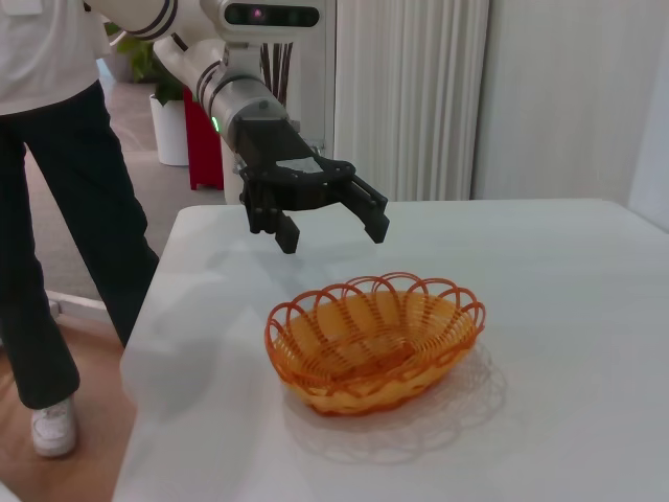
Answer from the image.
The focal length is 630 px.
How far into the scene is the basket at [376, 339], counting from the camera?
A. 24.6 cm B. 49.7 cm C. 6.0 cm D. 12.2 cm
B.
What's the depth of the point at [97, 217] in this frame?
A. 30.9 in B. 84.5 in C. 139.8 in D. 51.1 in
D.
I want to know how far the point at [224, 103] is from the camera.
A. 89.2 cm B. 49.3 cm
B.
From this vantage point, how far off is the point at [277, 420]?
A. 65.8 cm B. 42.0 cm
B.
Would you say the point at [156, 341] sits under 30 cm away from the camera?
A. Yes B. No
B.
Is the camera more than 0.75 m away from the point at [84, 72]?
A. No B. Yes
B.
